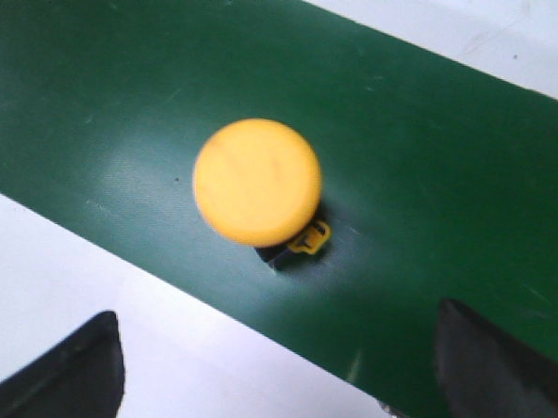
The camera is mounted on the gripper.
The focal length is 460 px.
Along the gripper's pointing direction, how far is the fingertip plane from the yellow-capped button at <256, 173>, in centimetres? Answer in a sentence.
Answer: Along the tool axis, the yellow-capped button at <256, 173> sits beyond the tool tip by 3.0 cm.
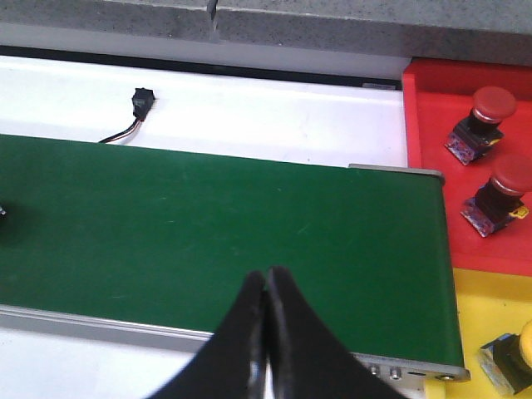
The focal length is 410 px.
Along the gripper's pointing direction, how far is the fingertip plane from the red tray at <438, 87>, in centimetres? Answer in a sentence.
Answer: Along the tool axis, the red tray at <438, 87> sits beyond the tool tip by 38.4 cm.
